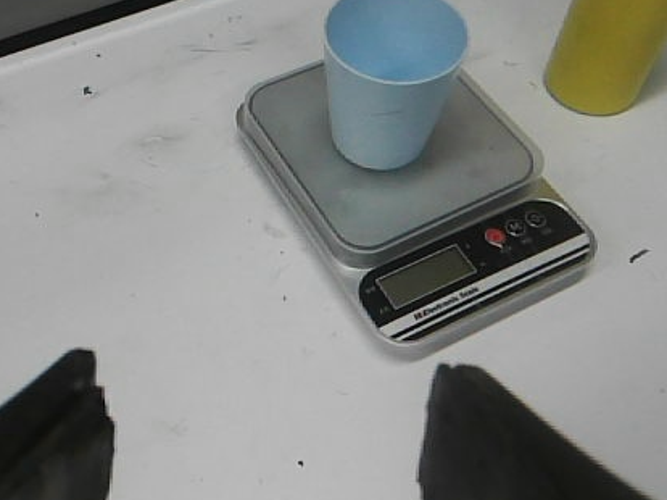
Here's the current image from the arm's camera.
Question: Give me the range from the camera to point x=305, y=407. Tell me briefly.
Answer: Depth: 16.4 inches.

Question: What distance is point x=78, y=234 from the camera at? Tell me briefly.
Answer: Roughly 18.5 inches from the viewpoint.

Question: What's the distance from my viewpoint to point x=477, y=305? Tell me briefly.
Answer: That's 17.1 inches.

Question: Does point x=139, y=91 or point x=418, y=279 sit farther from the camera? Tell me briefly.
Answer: I think point x=139, y=91.

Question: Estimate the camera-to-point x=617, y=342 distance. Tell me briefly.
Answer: 17.8 inches or so.

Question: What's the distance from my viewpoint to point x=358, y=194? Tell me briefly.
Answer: I'd estimate 17.8 inches.

